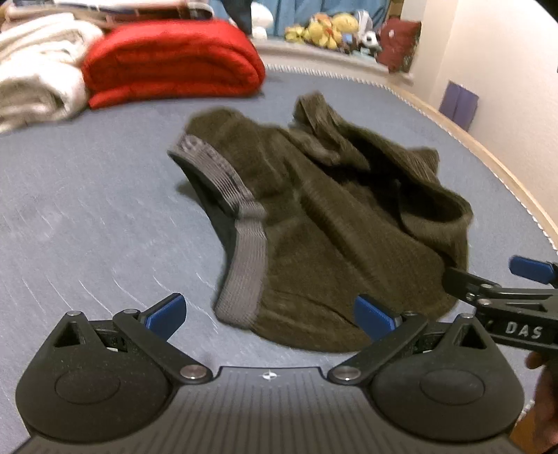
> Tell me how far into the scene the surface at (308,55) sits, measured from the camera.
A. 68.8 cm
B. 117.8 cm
B
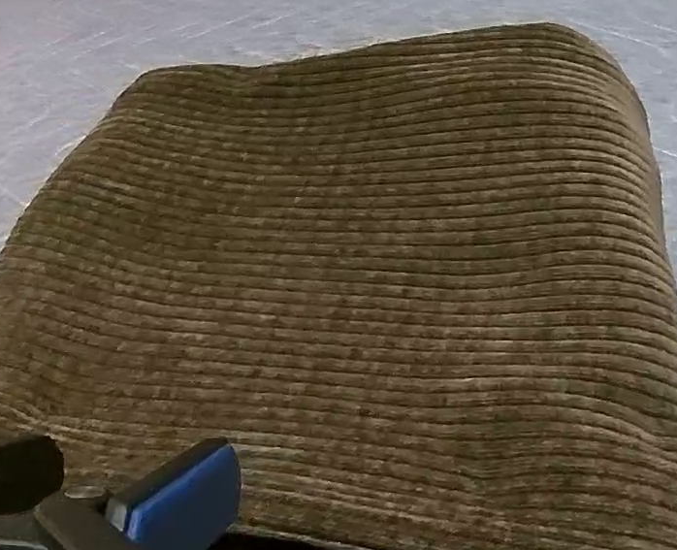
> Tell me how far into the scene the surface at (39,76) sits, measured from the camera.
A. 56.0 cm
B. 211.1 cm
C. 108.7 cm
A
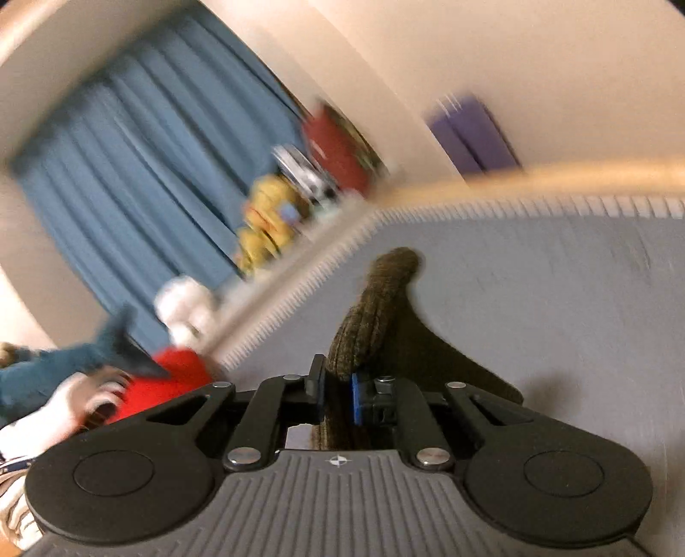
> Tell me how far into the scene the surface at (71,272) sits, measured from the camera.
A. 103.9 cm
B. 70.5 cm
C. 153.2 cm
C
